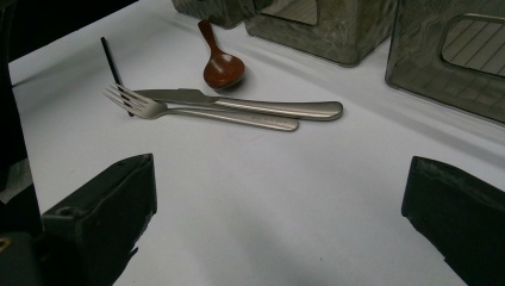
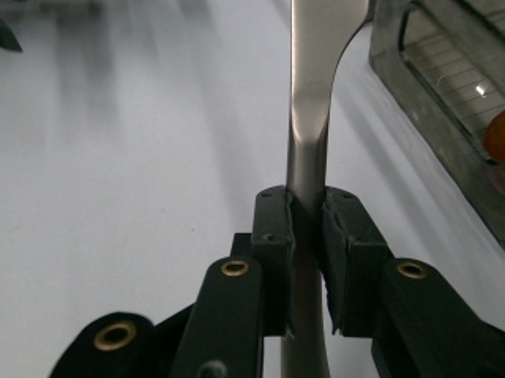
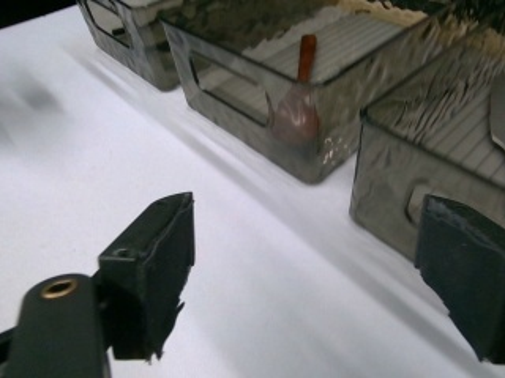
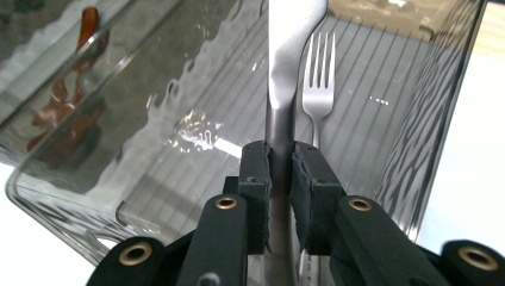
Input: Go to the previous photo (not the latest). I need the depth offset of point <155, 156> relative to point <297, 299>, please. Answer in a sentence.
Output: Point <155, 156> is 8.7 cm farther back.
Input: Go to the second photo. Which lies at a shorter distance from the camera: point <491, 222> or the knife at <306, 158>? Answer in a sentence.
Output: That would be the knife at <306, 158>.
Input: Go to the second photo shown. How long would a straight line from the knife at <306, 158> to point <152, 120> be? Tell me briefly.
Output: Around 16.5 cm, point to point.
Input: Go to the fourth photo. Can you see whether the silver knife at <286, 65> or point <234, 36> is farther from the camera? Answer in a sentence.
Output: Point <234, 36> is the farther one.
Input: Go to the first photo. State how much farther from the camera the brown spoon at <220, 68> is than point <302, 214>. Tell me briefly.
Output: Something like 8.8 cm.
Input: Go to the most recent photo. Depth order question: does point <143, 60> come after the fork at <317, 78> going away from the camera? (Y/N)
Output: N
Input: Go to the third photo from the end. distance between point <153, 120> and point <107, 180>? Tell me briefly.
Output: Somewhere around 4.9 cm.
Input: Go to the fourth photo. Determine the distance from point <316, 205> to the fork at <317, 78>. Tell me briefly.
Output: Straight line: 15.7 cm.
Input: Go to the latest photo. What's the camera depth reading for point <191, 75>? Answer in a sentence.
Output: The camera is 19.9 cm from point <191, 75>.
